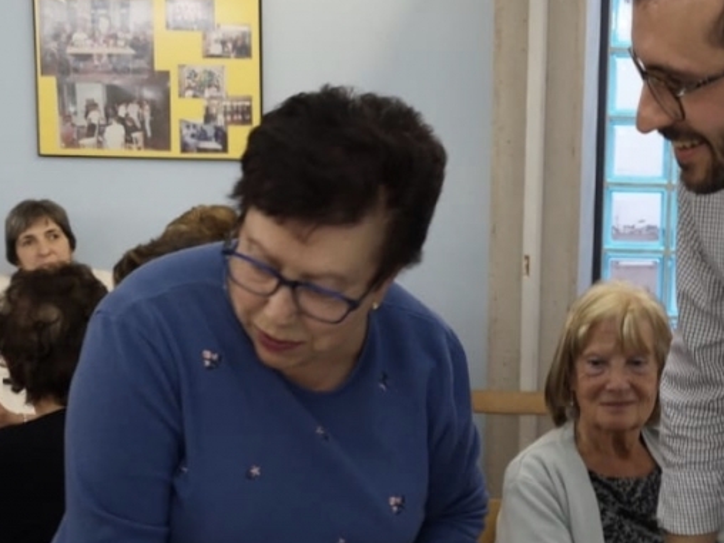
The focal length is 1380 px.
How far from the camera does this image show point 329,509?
156 cm

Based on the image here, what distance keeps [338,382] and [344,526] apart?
0.17 metres

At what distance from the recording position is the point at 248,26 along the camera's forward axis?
16.8 ft

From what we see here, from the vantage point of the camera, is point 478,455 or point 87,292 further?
point 87,292

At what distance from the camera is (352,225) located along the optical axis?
143 cm

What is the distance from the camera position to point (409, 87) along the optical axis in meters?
5.05

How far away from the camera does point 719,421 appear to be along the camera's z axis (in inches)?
67.9

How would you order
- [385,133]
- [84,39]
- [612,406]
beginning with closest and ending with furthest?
[385,133], [612,406], [84,39]

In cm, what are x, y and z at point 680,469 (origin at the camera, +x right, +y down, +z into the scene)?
(41, 25, 172)

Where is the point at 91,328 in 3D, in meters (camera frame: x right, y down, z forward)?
(-0.29, 0.06, 1.54)

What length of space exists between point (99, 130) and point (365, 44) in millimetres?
1052

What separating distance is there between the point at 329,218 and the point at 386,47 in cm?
371

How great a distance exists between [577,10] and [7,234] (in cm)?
209

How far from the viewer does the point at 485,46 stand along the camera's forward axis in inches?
195

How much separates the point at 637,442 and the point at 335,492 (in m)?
1.16

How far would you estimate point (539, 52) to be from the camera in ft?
14.6

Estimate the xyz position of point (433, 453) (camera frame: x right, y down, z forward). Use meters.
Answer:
(0.09, 0.23, 1.73)

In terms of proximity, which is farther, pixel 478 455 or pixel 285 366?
pixel 478 455

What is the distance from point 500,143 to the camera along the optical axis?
452 centimetres

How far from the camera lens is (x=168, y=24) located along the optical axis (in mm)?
5204

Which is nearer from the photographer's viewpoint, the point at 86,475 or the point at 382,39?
the point at 86,475

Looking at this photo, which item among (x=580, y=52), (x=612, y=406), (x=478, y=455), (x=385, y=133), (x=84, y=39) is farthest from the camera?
(x=84, y=39)

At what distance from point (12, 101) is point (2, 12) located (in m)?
0.33
